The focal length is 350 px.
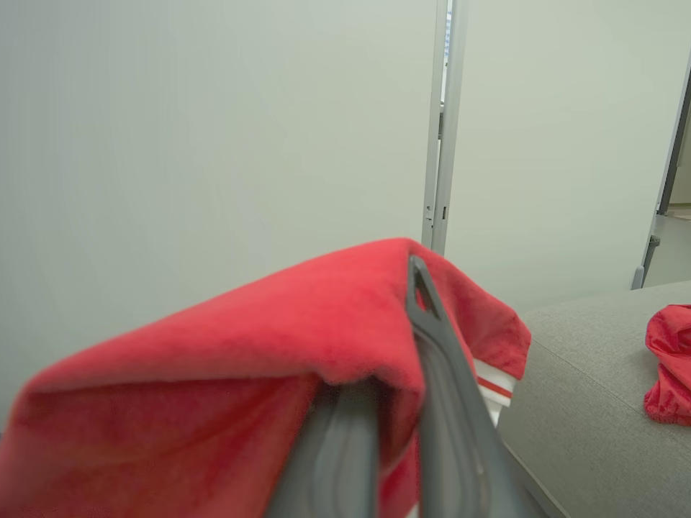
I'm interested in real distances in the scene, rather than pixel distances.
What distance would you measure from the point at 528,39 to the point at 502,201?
43.1 cm

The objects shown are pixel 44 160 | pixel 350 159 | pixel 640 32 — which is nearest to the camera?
pixel 44 160

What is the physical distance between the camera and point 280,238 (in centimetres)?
81.2

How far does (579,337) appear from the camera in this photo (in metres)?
0.568

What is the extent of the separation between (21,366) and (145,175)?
442 mm

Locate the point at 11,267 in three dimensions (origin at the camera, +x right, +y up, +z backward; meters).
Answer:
(-0.592, -0.016, -0.670)

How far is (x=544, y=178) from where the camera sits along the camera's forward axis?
0.994 metres

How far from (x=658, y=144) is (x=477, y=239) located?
2.713 ft

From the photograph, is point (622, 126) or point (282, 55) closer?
point (282, 55)

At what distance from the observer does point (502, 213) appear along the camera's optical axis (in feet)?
3.227

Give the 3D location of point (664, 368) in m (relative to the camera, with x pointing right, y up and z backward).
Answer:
(0.438, -0.153, -0.431)

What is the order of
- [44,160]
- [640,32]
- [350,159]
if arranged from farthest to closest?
1. [640,32]
2. [350,159]
3. [44,160]

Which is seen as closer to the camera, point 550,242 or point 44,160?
point 44,160

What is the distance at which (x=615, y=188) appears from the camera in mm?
1103

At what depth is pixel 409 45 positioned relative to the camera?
76.7cm

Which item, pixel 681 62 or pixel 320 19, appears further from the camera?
pixel 681 62

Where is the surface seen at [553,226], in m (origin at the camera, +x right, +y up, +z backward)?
(0.674, 0.104, -1.063)

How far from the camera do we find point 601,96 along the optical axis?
0.967 meters

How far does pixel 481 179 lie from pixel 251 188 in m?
0.601

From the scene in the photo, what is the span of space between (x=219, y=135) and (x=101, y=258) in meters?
0.324

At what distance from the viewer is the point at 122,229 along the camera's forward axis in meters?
0.709

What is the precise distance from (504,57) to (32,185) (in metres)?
1.044

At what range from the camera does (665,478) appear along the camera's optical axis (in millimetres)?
373
